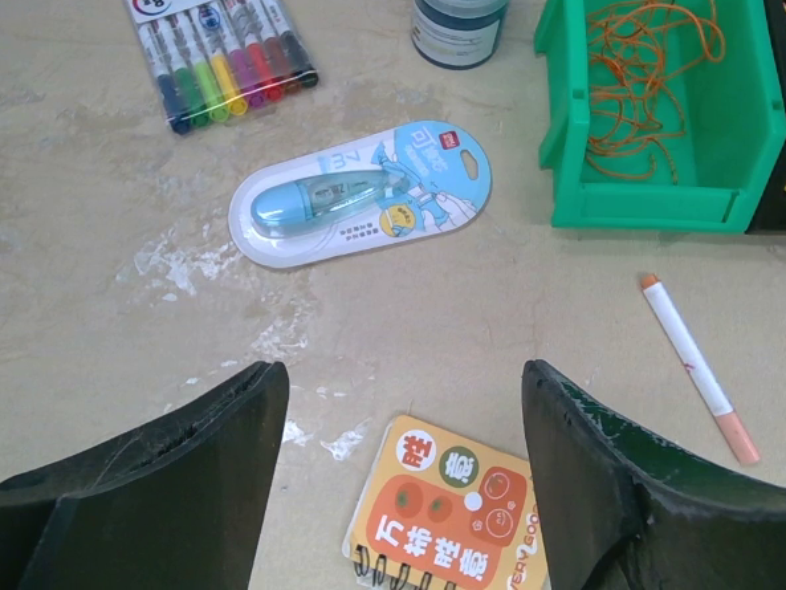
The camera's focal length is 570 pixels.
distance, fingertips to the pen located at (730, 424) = 26.8 centimetres
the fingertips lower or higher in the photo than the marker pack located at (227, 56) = lower
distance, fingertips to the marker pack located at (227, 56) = 31.4 centimetres
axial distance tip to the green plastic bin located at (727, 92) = 24.0 centimetres
